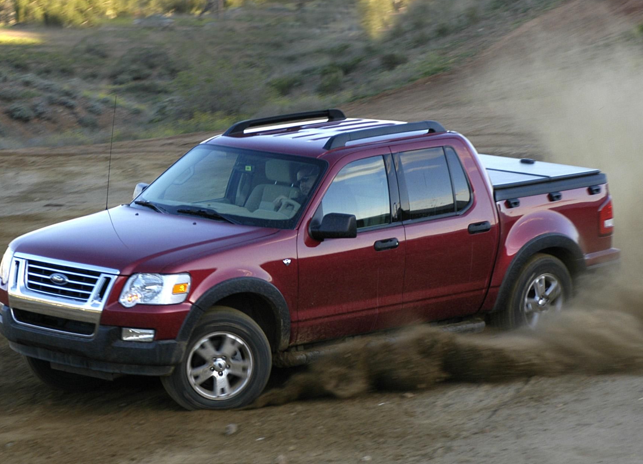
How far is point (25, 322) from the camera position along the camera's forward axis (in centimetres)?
677

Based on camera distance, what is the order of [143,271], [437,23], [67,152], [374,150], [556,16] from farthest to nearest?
[437,23] → [556,16] → [67,152] → [374,150] → [143,271]

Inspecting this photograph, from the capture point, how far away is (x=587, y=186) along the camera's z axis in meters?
8.74

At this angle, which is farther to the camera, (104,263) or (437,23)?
(437,23)

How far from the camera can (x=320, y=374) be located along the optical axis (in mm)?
7330

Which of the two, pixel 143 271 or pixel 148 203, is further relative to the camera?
pixel 148 203

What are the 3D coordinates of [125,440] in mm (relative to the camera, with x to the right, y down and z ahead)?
(-1208, 1284, 6264)

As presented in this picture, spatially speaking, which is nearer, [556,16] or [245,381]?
[245,381]

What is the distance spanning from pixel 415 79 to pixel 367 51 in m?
11.9

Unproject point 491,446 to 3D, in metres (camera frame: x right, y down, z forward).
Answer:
(1.01, 1.28, 6.01)

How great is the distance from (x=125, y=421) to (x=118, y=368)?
1.44 feet

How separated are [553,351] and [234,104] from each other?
1188 inches

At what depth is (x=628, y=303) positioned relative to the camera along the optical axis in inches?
367

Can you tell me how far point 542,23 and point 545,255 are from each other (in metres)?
32.8

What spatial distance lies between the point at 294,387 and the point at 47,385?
182 centimetres

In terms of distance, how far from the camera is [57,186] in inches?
735

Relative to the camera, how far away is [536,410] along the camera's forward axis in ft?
22.0

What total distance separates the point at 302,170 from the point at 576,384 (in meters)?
2.51

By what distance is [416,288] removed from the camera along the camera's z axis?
7.58 metres

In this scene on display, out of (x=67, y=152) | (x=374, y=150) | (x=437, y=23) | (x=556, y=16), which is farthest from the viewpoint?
(x=437, y=23)

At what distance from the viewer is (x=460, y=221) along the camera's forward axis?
7.77m

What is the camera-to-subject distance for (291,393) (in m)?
7.13

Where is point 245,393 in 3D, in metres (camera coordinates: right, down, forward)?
(-0.50, 1.07, 6.74)
